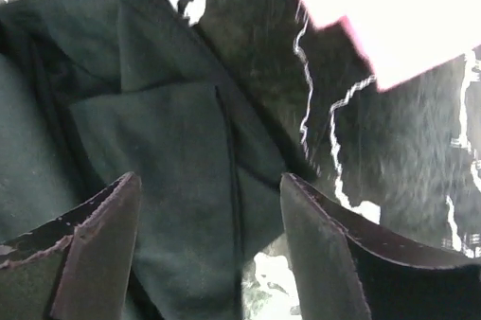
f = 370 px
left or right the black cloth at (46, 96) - Left.
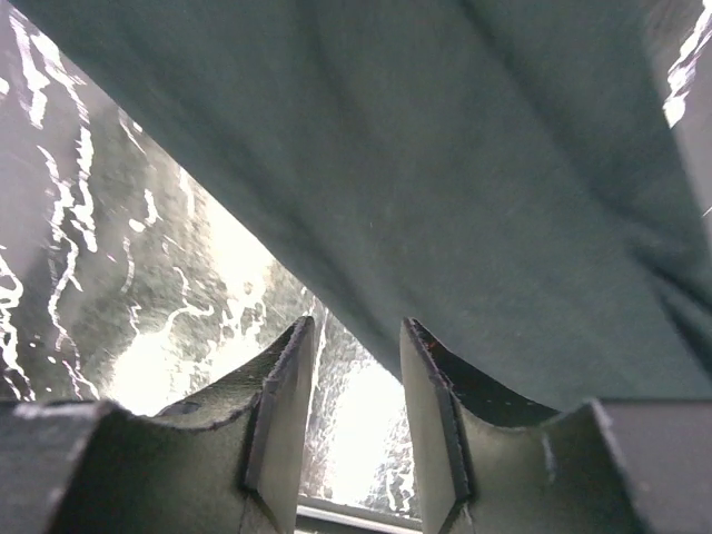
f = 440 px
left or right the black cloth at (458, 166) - Right.
